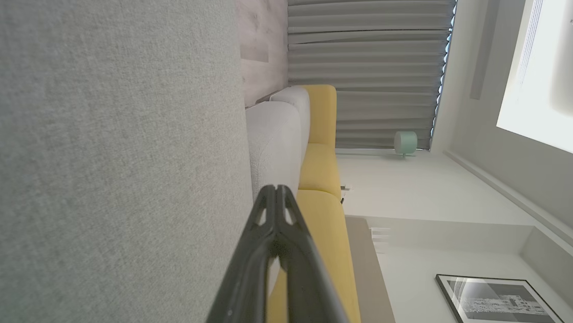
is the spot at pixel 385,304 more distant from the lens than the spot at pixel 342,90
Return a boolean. False
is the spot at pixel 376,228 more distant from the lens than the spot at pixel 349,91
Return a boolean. False
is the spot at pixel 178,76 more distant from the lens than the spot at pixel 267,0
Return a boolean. False
